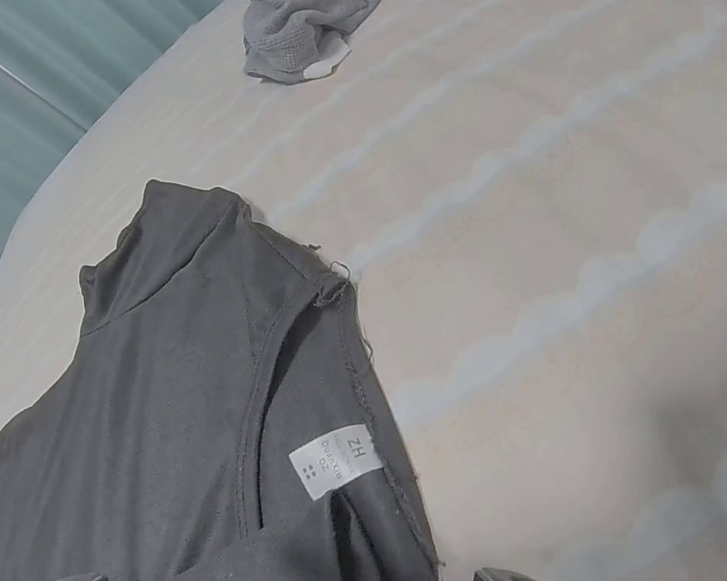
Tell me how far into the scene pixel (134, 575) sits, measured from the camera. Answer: roughly 14.4 centimetres
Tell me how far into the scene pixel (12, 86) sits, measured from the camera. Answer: roughly 109.5 centimetres
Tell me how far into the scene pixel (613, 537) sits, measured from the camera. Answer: roughly 9.5 centimetres
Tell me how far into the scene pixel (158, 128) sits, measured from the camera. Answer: roughly 52.3 centimetres
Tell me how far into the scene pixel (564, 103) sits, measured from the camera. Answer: roughly 19.1 centimetres
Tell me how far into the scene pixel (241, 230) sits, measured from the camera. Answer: roughly 23.2 centimetres
